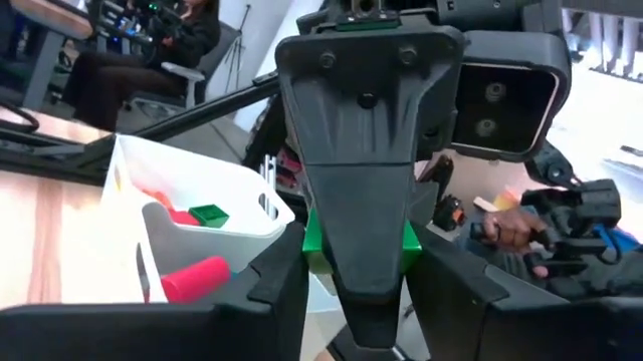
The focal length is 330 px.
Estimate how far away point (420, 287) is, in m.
0.088
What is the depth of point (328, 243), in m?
0.083
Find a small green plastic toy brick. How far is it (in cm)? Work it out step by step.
Pixel: (211, 216)
Edges: (194, 216), (228, 216)
Size in pixels = 228 - 194 = 34 px
Real size ≈ 4.6 cm
Depth = focal length * real size / size in pixels = 330 * 4.6 / 34 = 44.6 cm
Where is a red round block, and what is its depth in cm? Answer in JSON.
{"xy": [191, 284], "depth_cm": 24.7}
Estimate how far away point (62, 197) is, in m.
0.353
